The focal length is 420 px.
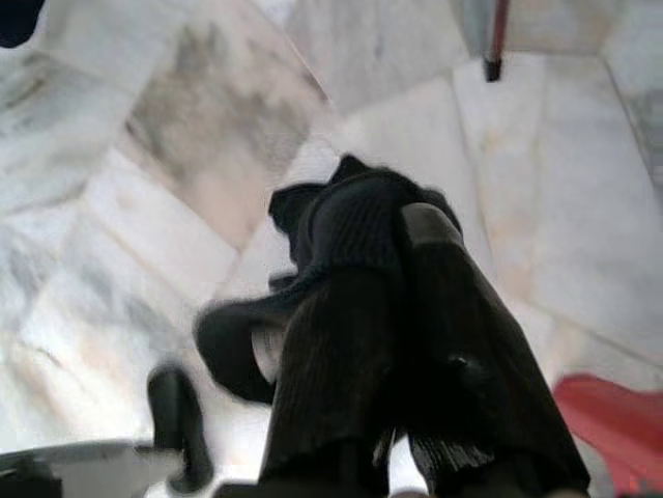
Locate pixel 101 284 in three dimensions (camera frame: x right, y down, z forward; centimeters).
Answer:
(-36.7, 6.4, 66.1)

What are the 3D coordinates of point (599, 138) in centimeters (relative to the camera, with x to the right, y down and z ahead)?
(39.7, -15.7, 61.5)

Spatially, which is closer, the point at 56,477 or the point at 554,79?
the point at 56,477

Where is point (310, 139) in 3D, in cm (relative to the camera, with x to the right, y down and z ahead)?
(-3.4, -16.3, 64.9)

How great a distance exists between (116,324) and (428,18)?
687mm

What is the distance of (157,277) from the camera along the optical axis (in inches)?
25.72

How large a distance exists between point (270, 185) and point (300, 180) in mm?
48

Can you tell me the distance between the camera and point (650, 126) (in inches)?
24.07

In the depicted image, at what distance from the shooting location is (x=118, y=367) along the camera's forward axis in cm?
64.5

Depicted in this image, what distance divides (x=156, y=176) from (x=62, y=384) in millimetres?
357

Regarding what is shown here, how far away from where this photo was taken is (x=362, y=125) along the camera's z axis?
64.4 centimetres

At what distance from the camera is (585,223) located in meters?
0.606

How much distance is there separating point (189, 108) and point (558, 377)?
2.282ft

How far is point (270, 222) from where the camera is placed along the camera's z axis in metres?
0.642

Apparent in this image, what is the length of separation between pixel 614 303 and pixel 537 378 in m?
0.639

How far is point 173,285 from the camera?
0.649 m

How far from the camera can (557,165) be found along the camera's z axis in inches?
24.26

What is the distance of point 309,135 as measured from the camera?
0.650 metres

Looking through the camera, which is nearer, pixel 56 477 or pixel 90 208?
pixel 56 477

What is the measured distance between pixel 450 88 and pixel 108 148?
56.0 centimetres
